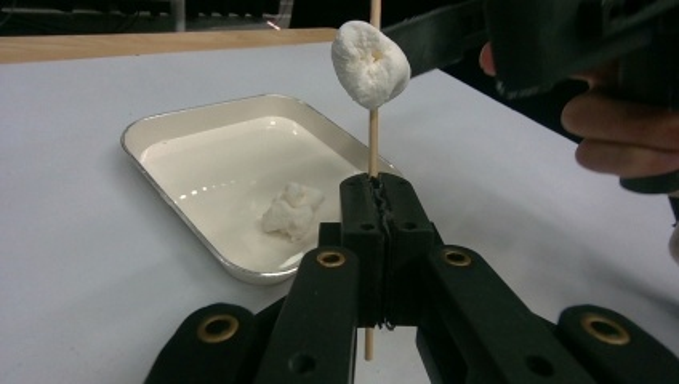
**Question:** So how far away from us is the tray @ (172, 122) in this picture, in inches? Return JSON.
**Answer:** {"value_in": 9.5}

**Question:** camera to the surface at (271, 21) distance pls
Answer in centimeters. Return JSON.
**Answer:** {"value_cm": 239.0}

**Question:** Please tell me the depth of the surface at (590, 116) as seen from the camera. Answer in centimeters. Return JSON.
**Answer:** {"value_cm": 16.2}

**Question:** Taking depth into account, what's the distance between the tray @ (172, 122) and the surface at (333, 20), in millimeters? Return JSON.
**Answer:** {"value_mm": 1063}

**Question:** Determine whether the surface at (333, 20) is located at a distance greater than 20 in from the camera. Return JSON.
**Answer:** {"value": true}

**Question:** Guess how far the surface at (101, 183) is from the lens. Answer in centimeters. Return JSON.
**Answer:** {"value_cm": 20.2}

